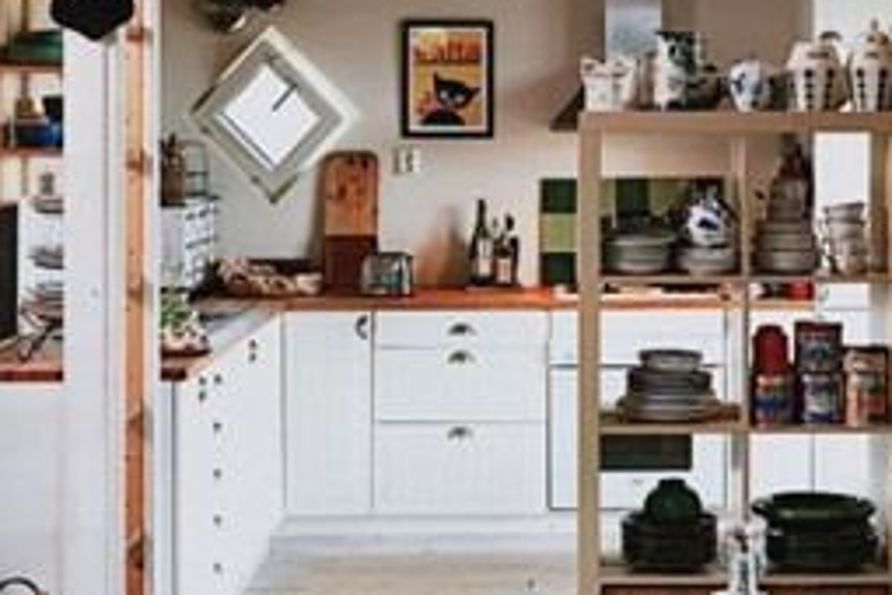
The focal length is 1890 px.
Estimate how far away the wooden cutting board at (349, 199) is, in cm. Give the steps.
Opposite edges: (349, 149), (349, 237)
Actual size ≈ 36.9 cm
Apparent size = 237 - 149 = 88 px
Depth = focal length × actual size / apparent size = 1890 × 36.9 / 88 = 792.5 cm
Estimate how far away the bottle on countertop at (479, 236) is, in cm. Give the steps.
Opposite edges: (482, 197), (480, 286)
Actual size ≈ 37.2 cm
Apparent size = √((482 - 480)² + (286 - 197)²) = 89 px
Depth = focal length × actual size / apparent size = 1890 × 37.2 / 89 = 790.0 cm
